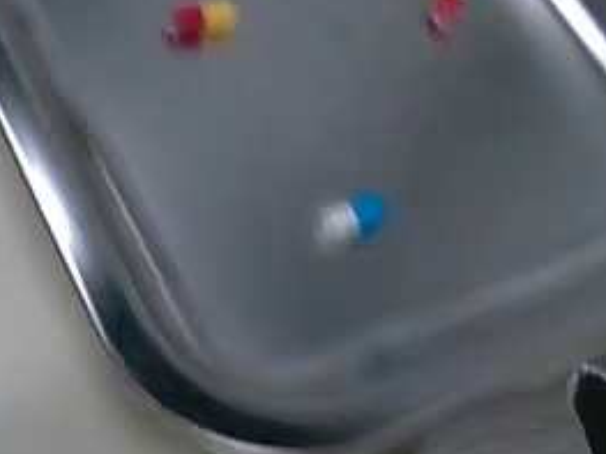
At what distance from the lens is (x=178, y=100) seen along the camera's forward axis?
24.5 cm

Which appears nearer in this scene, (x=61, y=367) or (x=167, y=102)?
(x=61, y=367)

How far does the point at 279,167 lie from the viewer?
0.244 metres

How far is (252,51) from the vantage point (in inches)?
10.22

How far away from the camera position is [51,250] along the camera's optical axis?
215mm

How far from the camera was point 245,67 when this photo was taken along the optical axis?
25.6 centimetres

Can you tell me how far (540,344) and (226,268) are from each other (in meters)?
0.076

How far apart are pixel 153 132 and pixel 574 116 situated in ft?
0.415

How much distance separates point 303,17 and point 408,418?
12.9cm

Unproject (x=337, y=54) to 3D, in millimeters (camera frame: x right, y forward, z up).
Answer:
(9, 267, 49)

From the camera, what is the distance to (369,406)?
0.192 metres

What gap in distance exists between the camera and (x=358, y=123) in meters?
0.258

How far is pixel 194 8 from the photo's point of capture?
258 mm

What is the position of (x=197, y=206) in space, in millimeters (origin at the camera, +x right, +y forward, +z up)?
(-28, 231, 5)

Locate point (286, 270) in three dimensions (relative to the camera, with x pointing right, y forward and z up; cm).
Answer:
(-0.5, 22.9, -1.1)

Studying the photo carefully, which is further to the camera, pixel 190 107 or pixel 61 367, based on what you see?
pixel 190 107

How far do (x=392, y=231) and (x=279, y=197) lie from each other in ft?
0.104

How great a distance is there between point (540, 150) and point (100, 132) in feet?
0.413

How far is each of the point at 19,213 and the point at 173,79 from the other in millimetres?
59

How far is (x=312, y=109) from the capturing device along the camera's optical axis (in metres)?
0.256
